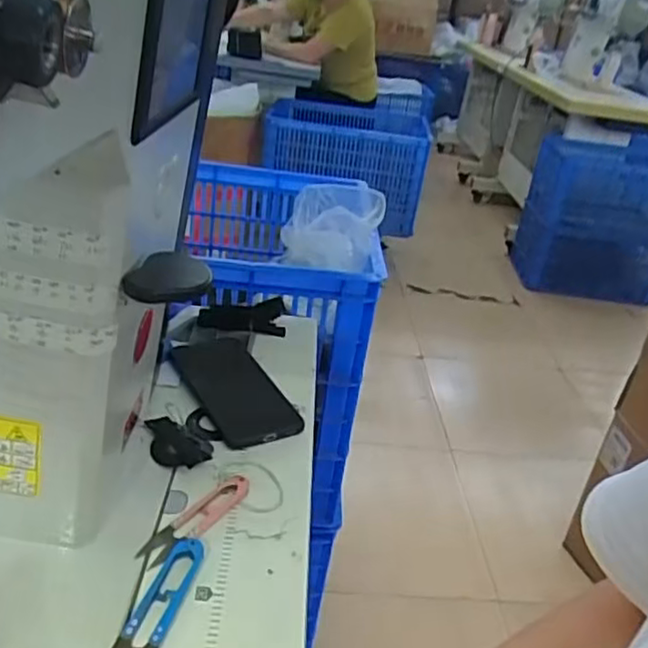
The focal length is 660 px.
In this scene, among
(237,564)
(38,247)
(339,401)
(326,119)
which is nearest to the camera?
(38,247)

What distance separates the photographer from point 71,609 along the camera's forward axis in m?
0.412

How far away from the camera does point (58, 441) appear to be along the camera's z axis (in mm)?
404

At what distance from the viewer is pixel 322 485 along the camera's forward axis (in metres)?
0.921

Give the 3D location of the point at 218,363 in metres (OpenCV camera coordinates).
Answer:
(-0.107, 0.040, 0.669)

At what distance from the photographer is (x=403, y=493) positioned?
1.713 meters

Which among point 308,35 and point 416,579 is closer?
point 416,579

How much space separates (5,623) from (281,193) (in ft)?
2.953

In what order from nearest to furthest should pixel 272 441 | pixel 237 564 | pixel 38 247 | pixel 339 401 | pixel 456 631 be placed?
1. pixel 38 247
2. pixel 237 564
3. pixel 272 441
4. pixel 339 401
5. pixel 456 631

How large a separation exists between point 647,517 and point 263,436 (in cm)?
32.8

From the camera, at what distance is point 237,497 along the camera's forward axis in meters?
0.512

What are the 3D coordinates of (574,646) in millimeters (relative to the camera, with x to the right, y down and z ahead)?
(143, 184, 373)

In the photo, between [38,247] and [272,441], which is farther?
[272,441]

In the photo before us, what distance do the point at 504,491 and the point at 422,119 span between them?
1.493m

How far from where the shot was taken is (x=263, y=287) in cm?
78.7

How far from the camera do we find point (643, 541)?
0.326 metres

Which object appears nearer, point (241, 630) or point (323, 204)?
point (241, 630)

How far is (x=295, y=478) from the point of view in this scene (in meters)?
0.545

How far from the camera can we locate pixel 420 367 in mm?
2201

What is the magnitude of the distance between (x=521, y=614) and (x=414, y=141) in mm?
1693

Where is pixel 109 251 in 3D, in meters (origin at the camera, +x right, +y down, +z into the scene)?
(-0.113, -0.038, 0.346)

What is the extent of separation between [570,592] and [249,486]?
1.179m

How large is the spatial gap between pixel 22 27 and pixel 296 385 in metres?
0.567
